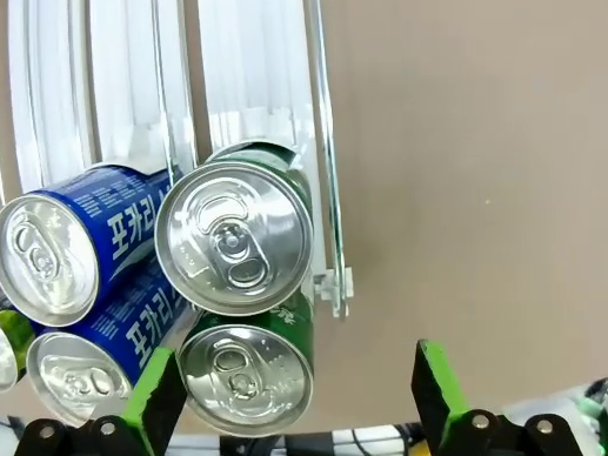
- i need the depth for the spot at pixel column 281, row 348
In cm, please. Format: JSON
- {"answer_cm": 14.4}
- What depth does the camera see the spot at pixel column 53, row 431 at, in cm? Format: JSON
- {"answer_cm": 8.4}
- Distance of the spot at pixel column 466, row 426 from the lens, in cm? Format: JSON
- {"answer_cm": 8.8}
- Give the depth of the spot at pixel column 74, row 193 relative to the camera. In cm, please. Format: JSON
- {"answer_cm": 14.5}
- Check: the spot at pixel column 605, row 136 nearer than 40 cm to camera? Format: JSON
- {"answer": true}
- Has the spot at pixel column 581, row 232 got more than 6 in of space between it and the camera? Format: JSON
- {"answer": true}
